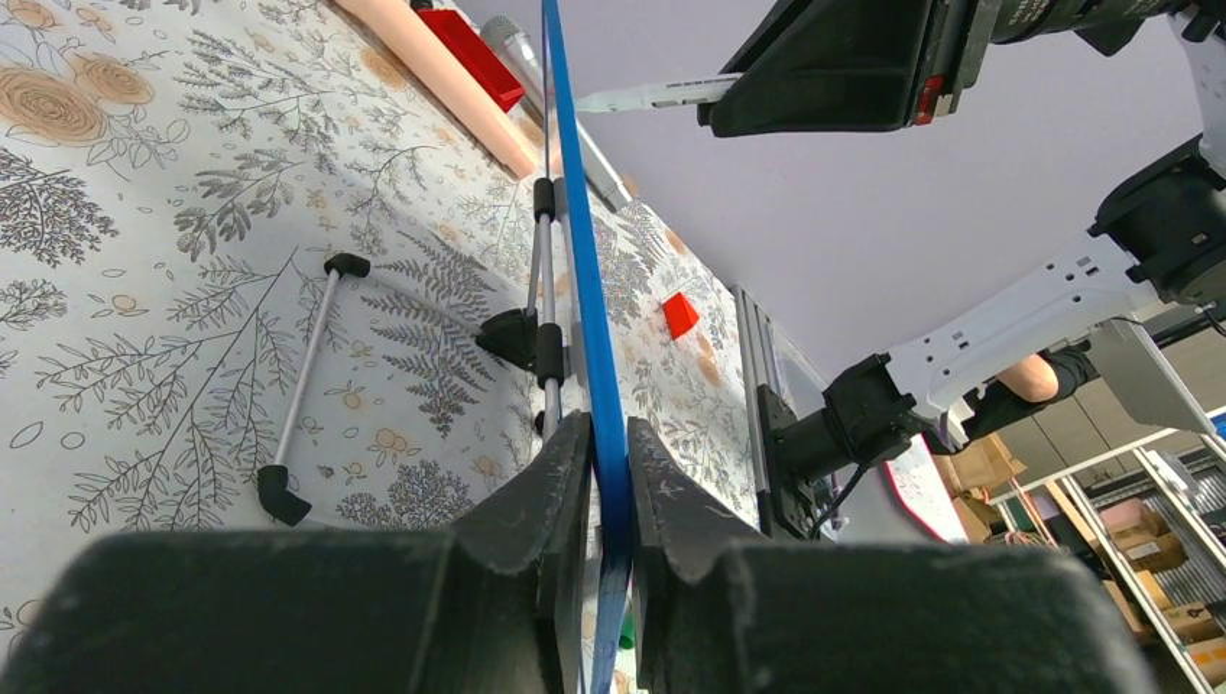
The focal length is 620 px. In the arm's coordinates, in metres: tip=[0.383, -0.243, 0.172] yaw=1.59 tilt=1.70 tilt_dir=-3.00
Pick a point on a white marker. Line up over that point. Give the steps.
White marker: at (665, 94)
Going straight down, the gripper lands at: (300, 649)
Error right in the picture ≈ -0.005 m (measured parallel to the ground, though from here the point appears right of the landing spot)
Error up in the picture ≈ 0.161 m
Picture right, in the arm's axes = (cos(yaw), sin(yaw)) = (cos(1.59), sin(1.59)) = (-0.019, 1.000)
Picture up, in the arm's axes = (-sin(yaw), cos(yaw)) = (-1.000, -0.019)
Move = error right · picture right + error up · picture up = -0.005 · (-0.019, 1.000) + 0.161 · (-1.000, -0.019) = (-0.161, -0.008) m
Target = tip + move = (0.383, -0.243) + (-0.161, -0.008) = (0.222, -0.251) m
Length of the move = √((-0.161)² + (-0.008)²) = 0.161 m
Lined up before moving (within 0.02 m)? 0.161 ≥ 0.02, so no
